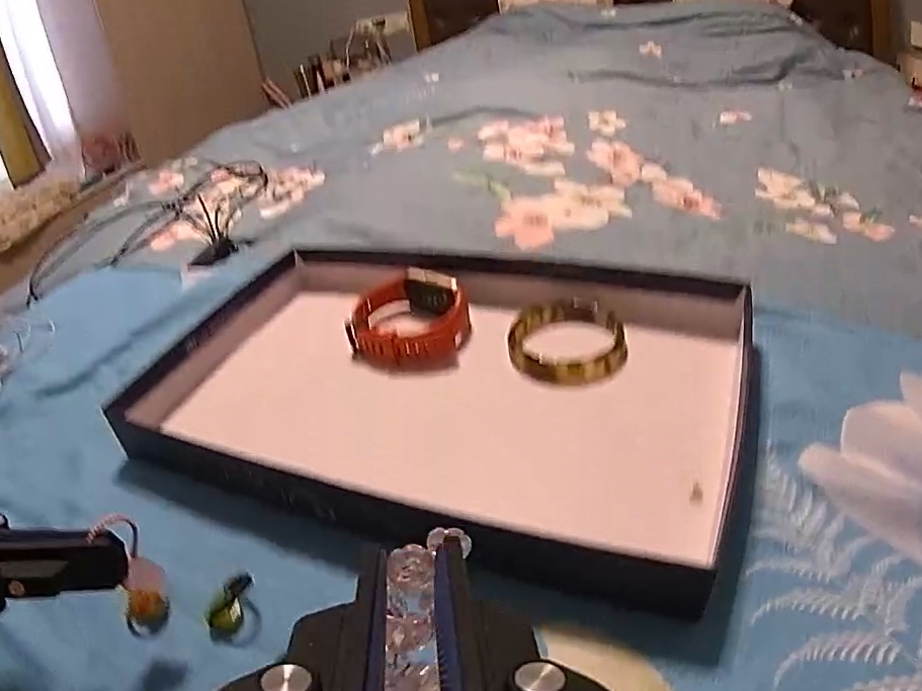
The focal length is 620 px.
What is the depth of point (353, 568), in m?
0.238
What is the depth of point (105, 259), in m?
0.892
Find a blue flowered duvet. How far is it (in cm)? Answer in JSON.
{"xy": [905, 629], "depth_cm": 15.7}
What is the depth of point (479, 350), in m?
0.333
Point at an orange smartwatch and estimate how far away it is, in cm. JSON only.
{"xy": [432, 296], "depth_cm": 36.0}
